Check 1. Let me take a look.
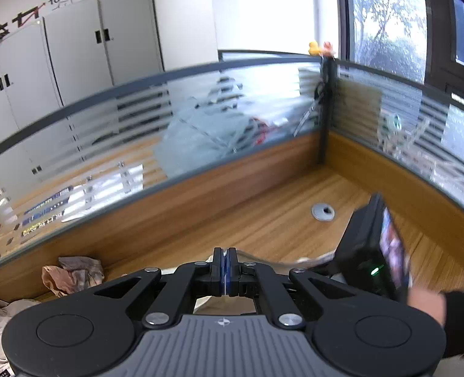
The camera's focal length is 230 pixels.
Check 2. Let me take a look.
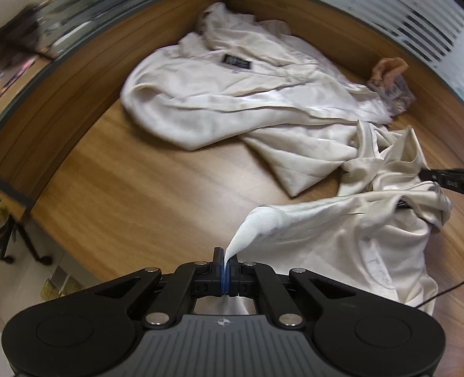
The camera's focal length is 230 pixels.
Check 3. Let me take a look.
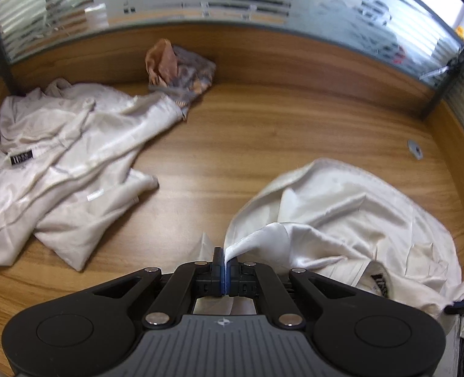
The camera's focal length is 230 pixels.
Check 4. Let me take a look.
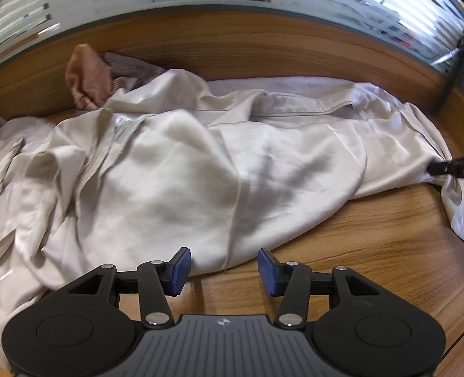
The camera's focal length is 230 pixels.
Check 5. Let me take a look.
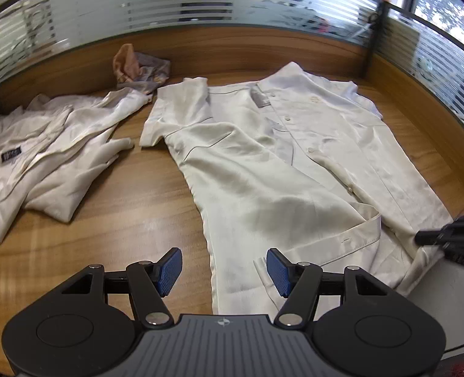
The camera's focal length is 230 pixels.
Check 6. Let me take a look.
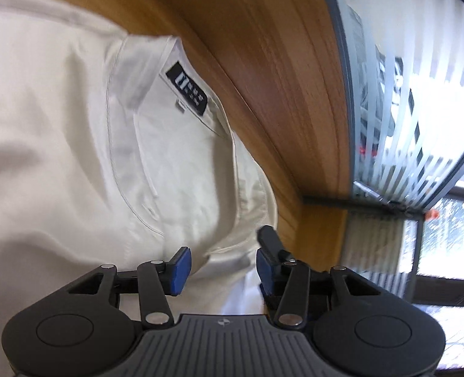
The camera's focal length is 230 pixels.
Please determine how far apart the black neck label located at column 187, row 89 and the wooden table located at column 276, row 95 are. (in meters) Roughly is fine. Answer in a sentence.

The real-world distance between the black neck label located at column 187, row 89 and the wooden table located at column 276, row 95 is approximately 0.12 metres.

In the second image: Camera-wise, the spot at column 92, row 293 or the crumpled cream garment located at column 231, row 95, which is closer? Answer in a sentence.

Between the spot at column 92, row 293 and the crumpled cream garment located at column 231, row 95, the one that comes first in depth is the spot at column 92, row 293.

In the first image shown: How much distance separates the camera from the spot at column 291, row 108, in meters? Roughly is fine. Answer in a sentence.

The picture puts the spot at column 291, row 108 at a depth of 0.57 metres.

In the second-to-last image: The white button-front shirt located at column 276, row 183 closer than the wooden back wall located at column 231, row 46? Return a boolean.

true

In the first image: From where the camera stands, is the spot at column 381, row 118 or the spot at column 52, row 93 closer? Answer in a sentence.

Of the spot at column 381, row 118 and the spot at column 52, row 93, nearest the camera position is the spot at column 381, row 118.

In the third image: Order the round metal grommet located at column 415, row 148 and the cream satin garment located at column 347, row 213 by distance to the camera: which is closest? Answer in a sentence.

In the depth comparison of the round metal grommet located at column 415, row 148 and the cream satin garment located at column 347, row 213, the closer one is the cream satin garment.

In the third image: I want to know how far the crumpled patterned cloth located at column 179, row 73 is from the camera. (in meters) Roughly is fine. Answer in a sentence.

From where the picture was taken, the crumpled patterned cloth located at column 179, row 73 is about 0.40 metres away.

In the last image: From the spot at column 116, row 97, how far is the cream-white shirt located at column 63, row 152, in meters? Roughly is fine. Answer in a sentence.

The distance of the spot at column 116, row 97 from the cream-white shirt located at column 63, row 152 is about 0.04 metres.

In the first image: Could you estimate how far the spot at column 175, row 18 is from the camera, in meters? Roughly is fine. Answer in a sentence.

The spot at column 175, row 18 lies at roughly 1.43 metres from the camera.

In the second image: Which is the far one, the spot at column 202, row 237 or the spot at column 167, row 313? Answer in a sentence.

From the camera's viewpoint, the farther of the spot at column 202, row 237 and the spot at column 167, row 313 is the spot at column 202, row 237.

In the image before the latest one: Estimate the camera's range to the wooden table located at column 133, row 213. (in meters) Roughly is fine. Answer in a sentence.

Measured from the camera, the wooden table located at column 133, row 213 is 0.27 metres away.

